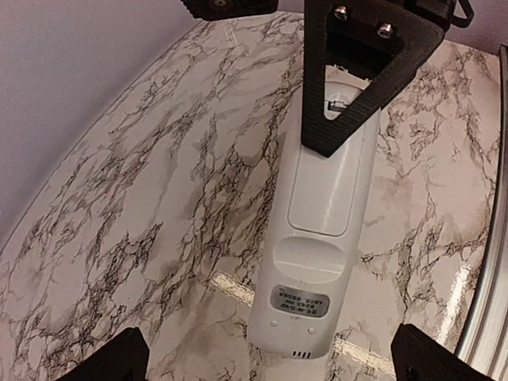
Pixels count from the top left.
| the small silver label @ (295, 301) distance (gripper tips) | 41 millimetres |
